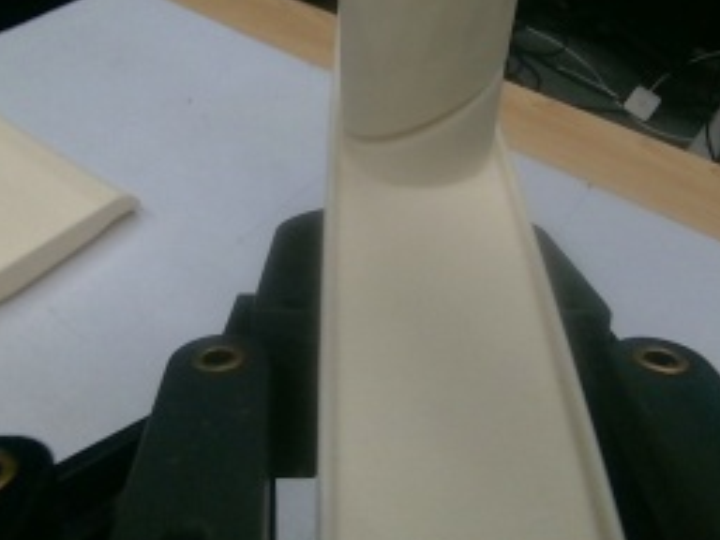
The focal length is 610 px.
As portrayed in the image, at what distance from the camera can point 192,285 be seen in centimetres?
27.7

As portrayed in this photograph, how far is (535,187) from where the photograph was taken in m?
0.333

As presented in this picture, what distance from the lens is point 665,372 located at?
70 millimetres

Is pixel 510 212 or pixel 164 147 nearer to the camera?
pixel 510 212

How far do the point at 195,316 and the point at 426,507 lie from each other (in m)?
0.216

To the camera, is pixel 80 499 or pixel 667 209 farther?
pixel 667 209

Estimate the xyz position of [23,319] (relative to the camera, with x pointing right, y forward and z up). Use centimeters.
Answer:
(-14.4, 26.0, -2.1)

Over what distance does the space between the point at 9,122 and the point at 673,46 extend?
64.76 inches

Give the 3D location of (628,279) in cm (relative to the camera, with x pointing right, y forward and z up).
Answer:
(12.8, 29.1, -0.5)

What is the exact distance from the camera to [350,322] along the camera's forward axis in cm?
8.0

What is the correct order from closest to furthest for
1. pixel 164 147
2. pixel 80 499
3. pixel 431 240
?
pixel 80 499 → pixel 431 240 → pixel 164 147

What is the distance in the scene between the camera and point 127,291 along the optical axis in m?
0.274

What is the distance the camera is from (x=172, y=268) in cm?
28.3

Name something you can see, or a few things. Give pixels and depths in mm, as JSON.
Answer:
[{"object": "brush", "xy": [423, 372], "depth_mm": 75}]

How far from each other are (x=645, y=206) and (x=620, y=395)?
0.317 meters

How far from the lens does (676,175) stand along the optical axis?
0.374 metres

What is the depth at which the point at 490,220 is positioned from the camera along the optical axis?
0.302ft

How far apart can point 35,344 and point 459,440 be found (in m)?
0.234
